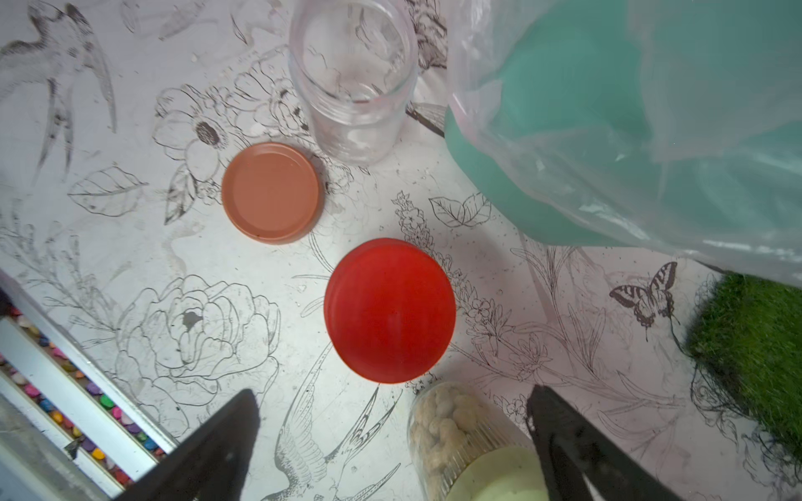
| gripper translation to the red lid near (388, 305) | left: 0 cm, up: 0 cm and forward: 5 cm |
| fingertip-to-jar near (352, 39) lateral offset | left: 3 cm |
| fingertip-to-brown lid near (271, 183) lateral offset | left: 11 cm |
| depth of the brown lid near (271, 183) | 24 cm |
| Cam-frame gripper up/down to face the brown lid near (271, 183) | up |
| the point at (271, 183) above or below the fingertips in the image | above |
